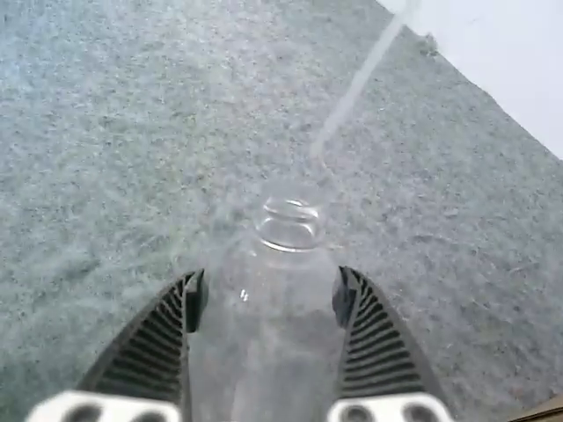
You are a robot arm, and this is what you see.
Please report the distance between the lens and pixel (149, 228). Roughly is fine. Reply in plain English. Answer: Pixel (149, 228) sits about 24 centimeters away.
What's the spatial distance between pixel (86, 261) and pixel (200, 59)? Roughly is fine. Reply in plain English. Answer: I'd say 20 centimeters.
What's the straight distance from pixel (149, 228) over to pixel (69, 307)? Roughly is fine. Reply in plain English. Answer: approx 6 centimeters
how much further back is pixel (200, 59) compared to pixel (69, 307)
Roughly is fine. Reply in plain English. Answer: By about 14 centimeters.
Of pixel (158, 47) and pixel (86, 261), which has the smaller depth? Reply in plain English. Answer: Pixel (86, 261) is in front.
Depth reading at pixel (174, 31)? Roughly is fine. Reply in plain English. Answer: Roughly 36 centimeters from the viewpoint.
